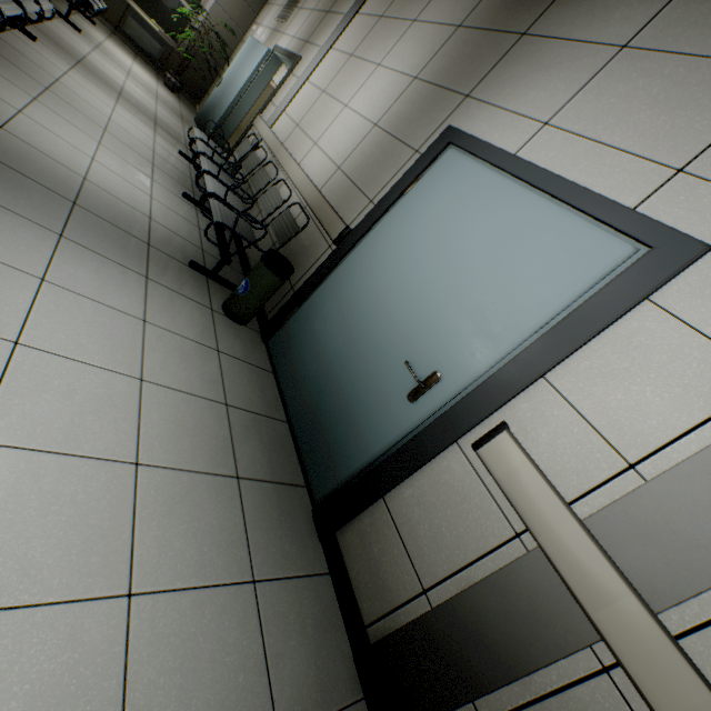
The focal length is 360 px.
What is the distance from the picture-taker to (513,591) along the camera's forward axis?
52.4 inches

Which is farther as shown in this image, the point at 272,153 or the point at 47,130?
the point at 272,153

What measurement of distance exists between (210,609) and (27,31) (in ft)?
20.0

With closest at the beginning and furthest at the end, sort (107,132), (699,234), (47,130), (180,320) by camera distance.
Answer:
(699,234) → (180,320) → (47,130) → (107,132)

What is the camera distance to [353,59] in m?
4.09

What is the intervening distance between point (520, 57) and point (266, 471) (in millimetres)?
3125

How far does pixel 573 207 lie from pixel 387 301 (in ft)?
3.62

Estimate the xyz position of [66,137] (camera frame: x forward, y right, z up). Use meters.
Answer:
(3.03, -2.47, 1.86)

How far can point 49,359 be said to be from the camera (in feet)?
5.05

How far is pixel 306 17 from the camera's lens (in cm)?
596

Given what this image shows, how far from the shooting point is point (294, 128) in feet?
14.7

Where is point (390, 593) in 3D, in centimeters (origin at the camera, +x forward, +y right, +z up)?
(164, 16, -110)

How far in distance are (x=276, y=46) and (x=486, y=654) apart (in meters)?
8.62

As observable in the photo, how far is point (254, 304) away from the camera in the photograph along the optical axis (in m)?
2.91

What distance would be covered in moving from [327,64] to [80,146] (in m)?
3.14

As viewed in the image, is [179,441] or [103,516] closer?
[103,516]

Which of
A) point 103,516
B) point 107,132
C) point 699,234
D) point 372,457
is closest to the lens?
point 103,516

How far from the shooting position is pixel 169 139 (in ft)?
17.6

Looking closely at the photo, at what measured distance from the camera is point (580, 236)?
5.48 feet

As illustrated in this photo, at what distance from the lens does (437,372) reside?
1.88m

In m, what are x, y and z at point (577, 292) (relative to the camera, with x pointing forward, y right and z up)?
(1.59, 0.99, 0.28)

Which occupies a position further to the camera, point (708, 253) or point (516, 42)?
point (516, 42)

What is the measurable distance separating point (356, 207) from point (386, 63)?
1796 mm
